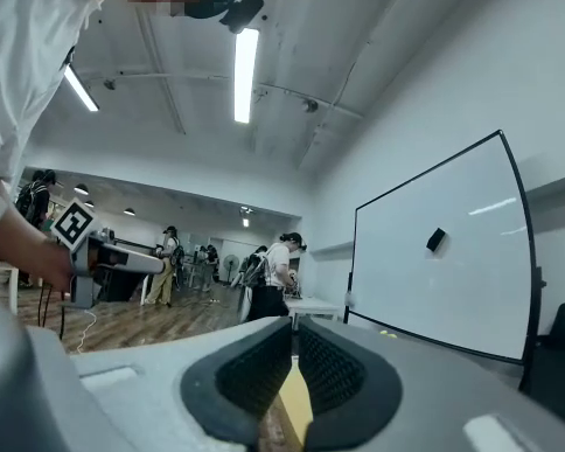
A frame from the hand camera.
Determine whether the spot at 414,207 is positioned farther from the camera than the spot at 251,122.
No
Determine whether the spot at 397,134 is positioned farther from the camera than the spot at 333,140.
No
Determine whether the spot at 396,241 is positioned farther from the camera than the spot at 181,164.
No
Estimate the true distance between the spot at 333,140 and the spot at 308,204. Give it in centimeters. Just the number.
134
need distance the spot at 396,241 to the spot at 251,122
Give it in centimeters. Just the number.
283
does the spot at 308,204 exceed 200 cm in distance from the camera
Yes
